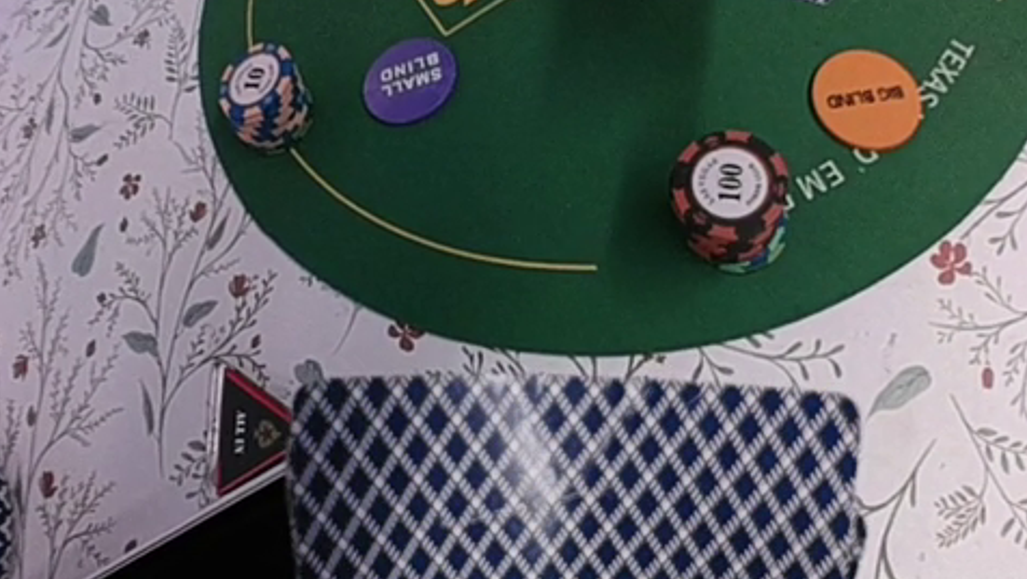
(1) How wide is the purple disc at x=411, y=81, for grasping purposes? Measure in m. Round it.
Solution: It measures about 0.05 m.
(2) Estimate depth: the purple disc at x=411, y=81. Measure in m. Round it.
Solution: The purple disc at x=411, y=81 sits about 0.33 m away.
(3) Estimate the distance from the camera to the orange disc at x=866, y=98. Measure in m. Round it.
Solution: It's roughly 0.29 m from the lens.
